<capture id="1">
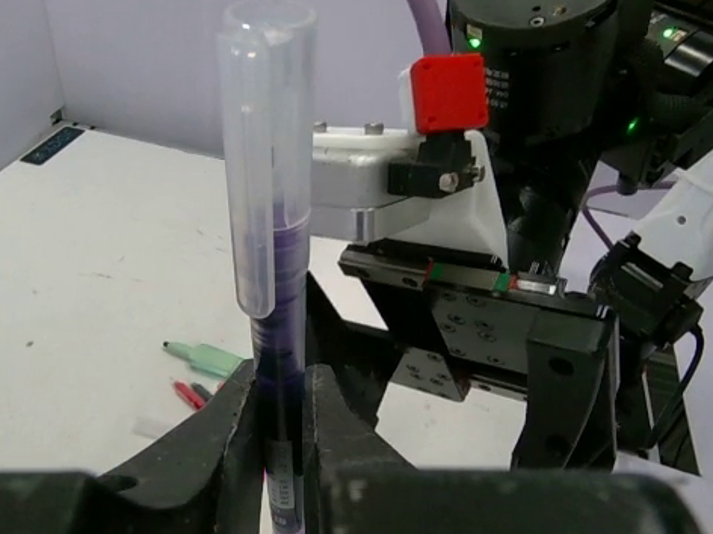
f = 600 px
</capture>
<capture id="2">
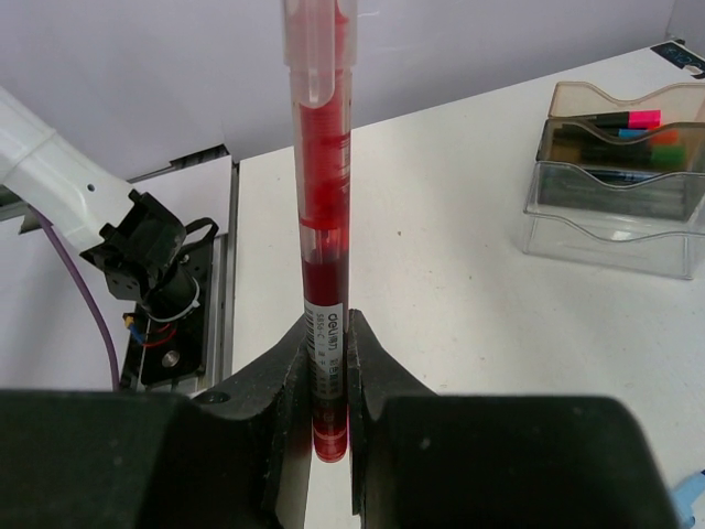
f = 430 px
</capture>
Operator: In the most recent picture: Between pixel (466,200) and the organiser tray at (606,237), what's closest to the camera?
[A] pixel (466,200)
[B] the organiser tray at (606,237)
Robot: B
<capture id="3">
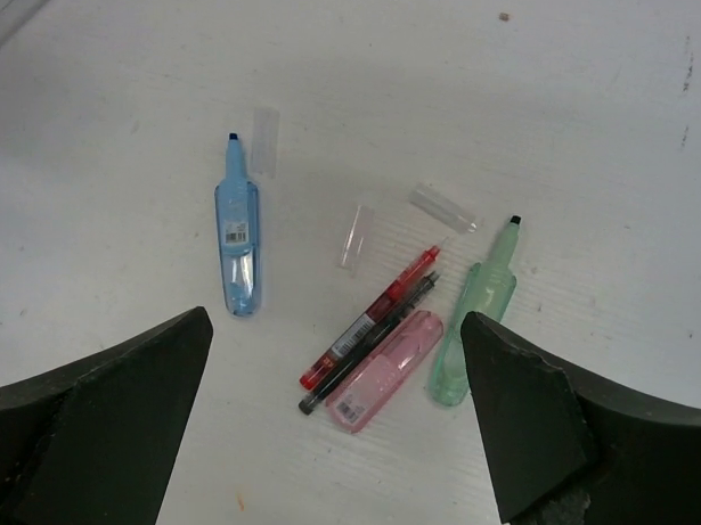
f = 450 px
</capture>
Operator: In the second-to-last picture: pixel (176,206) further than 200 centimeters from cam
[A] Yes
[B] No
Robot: B
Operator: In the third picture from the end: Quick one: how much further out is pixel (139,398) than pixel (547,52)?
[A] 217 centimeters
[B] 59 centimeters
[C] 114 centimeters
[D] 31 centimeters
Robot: D
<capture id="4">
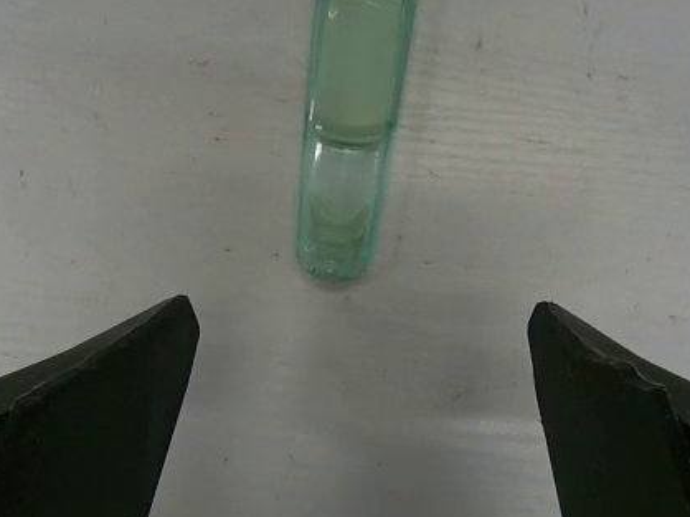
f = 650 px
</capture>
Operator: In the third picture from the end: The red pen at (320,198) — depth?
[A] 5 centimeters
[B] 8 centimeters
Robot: B
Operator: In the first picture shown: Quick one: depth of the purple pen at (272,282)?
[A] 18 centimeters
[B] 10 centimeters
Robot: B
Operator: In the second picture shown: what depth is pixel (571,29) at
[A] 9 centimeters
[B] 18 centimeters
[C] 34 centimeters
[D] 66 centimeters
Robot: D
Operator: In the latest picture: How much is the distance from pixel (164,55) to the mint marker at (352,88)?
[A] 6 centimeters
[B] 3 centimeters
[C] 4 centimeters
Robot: A
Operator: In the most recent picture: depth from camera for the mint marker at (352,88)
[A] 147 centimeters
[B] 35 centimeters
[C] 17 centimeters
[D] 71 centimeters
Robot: C
